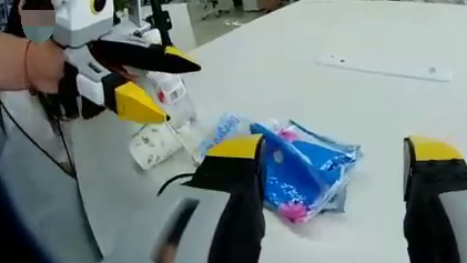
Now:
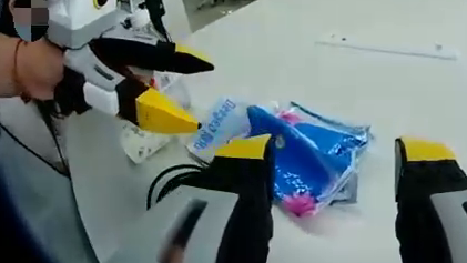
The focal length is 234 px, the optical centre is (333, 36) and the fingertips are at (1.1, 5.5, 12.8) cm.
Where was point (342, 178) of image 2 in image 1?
[331, 189]
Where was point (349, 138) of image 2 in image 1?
[341, 155]
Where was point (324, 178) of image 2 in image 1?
[316, 189]
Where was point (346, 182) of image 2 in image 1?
[335, 193]
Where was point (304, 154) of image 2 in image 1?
[299, 169]
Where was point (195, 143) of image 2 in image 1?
[201, 154]
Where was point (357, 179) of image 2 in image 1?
[345, 192]
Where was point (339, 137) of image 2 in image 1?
[332, 154]
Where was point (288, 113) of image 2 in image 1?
[287, 131]
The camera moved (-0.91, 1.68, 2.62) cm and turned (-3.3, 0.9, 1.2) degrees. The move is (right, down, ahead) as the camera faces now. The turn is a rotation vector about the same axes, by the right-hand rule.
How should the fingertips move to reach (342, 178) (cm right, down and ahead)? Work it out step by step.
Match in image 1: (331, 189)
Lens distortion: large, but it has little effect on this depth
Corrected for the turn = (331, 189) rotated by (3.3, -0.9, -1.2) degrees = (330, 171)
Parallax in x = 330 - 342 = -12 px
Pixels from centre = 330 - 333 = -3 px
Depth = (focal length * move right - pixels from centre * move ahead) / parallax = (234 * (-0.91) - (-3) * 2.62) / (-12) = (-212.94 - (-7.86)) / (-12) = -205.08 / (-12) = 17.1 cm
Right of the camera ~ 0.8 cm
Down from the camera ~ 11.9 cm
From the fingertips = (right, down, depth) - fingertips = (0.8, 11.9, 17.1) - (1.1, 5.5, 12.8) = (-0.3, 6.4, 4.3) cm
Between the fingers? no
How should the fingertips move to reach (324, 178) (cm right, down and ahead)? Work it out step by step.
Match in image 1: (316, 189)
Lens distortion: too large to triangulate
Depth by eye ~ 17.4 cm
Right of the camera ~ -0.7 cm
Down from the camera ~ 12.1 cm
From the fingertips = (right, down, depth) - fingertips = (-0.7, 12.1, 17.4) - (1.1, 5.5, 12.8) = (-1.8, 6.6, 4.6) cm
Between the fingers? no
